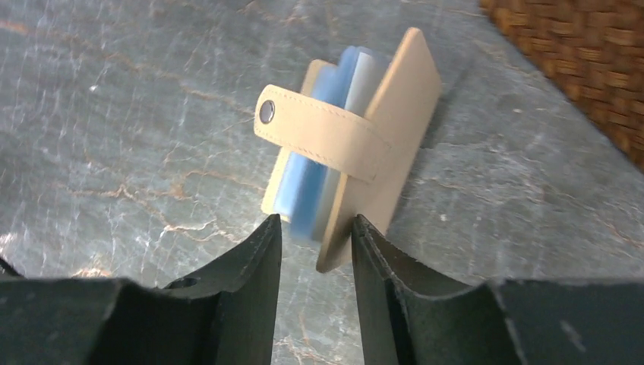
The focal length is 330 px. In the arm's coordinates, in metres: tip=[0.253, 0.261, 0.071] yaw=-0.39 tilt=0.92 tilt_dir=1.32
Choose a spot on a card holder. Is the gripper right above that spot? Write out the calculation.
Card holder: at (365, 147)
Spot straight below the gripper: (316, 220)
Error right in the image ≈ 0.022 m
Error up in the image ≈ 0.030 m
Image right, in the arm's axes = (cos(yaw), sin(yaw)) = (cos(-0.39), sin(-0.39)) = (0.925, -0.380)
Image up, in the arm's axes = (-sin(yaw), cos(yaw)) = (0.380, 0.925)
Move = error right * image right + error up * image up = 0.022 * (0.925, -0.380) + 0.030 * (0.380, 0.925) = (0.032, 0.019) m
Goal = tip + move = (0.253, 0.261) + (0.032, 0.019) = (0.285, 0.280) m
Length of the move = sqrt(0.032^2 + 0.019^2) = 0.037 m
Lined up (within 0.02 m)? 0.037 >= 0.02, so no
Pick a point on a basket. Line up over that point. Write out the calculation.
Basket: at (578, 37)
Spot straight below the gripper: (316, 220)
Error right in the image ≈ 0.118 m
Error up in the image ≈ 0.082 m
Image right, in the arm's axes = (cos(yaw), sin(yaw)) = (cos(-0.39), sin(-0.39)) = (0.925, -0.380)
Image up, in the arm's axes = (-sin(yaw), cos(yaw)) = (0.380, 0.925)
Move = error right * image right + error up * image up = 0.118 * (0.925, -0.380) + 0.082 * (0.380, 0.925) = (0.140, 0.031) m
Goal = tip + move = (0.253, 0.261) + (0.140, 0.031) = (0.393, 0.292) m
Length of the move = sqrt(0.140^2 + 0.031^2) = 0.143 m
Lined up already (within 0.02 m)? 0.143 >= 0.02, so no
